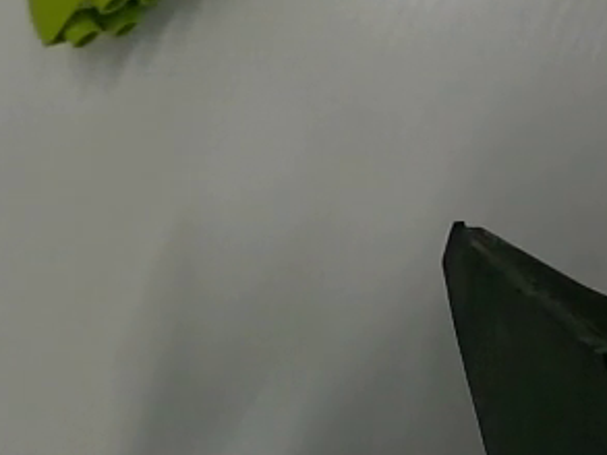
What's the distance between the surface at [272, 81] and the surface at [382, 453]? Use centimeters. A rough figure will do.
11 centimetres.
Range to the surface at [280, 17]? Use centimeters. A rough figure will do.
23 centimetres.
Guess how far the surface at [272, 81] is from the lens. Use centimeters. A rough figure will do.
23 centimetres.
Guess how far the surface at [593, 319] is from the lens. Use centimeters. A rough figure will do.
10 centimetres.
